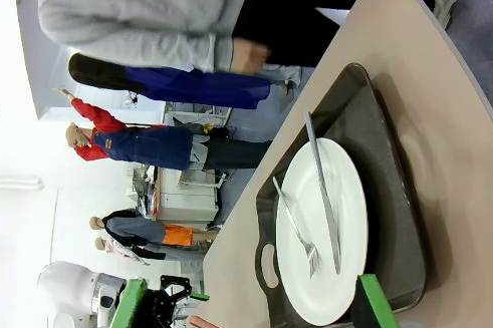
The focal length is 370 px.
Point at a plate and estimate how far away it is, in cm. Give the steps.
Location: (323, 230)
Endpoints: (321, 138), (321, 325)
Size in the image = 325 - 138 = 187 px
True size ~ 25.0 cm
Depth = focal length * true size / size in the image = 370 * 25.0 / 187 = 49.5 cm
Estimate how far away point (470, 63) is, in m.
1.141
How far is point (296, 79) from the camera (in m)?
2.638
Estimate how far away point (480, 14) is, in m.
1.068
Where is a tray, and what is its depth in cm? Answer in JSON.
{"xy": [384, 186], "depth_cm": 39.1}
